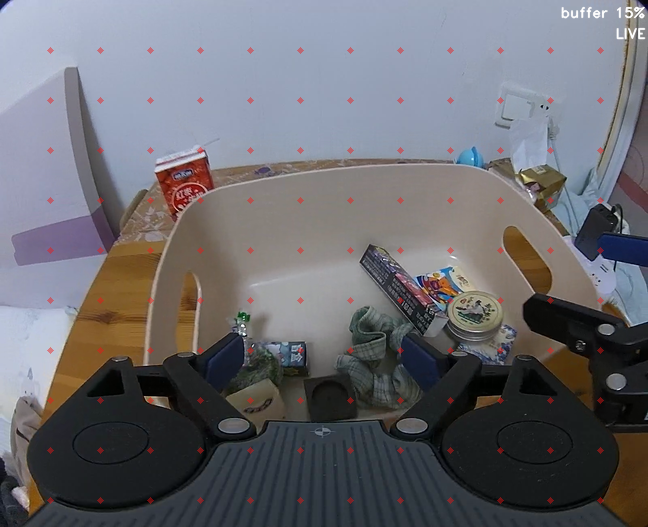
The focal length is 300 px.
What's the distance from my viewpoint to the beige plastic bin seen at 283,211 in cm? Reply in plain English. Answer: Seen from the camera, the beige plastic bin seen at 283,211 lies at a depth of 26.9 cm.
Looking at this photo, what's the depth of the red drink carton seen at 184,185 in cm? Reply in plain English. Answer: The red drink carton seen at 184,185 is at a depth of 28.1 cm.
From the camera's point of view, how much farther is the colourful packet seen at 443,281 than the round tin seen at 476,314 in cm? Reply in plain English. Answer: From the viewpoint, the colourful packet seen at 443,281 is farther than the round tin seen at 476,314 by approximately 4.7 cm.
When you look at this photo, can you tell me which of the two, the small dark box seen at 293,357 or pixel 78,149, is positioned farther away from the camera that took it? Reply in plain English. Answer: Given the small dark box seen at 293,357 and pixel 78,149, the farther one from the lens is pixel 78,149.
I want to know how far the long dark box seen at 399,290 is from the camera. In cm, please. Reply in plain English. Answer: The estimated depth of the long dark box seen at 399,290 from the camera is 26.8 cm.
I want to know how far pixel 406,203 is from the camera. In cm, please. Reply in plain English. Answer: Seen from the camera, pixel 406,203 lies at a depth of 28.3 cm.
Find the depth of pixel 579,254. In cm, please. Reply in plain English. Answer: The image puts pixel 579,254 at a depth of 29.7 cm.
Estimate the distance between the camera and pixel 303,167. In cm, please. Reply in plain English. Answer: Pixel 303,167 has a depth from the camera of 50.4 cm.
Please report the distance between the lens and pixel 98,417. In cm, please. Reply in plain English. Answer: Seen from the camera, pixel 98,417 lies at a depth of 5.2 cm.
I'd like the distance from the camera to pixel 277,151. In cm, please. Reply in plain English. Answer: The range from the camera to pixel 277,151 is 50.6 cm.
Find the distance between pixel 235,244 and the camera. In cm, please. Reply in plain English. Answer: The distance between the lens and pixel 235,244 is 27.7 cm.
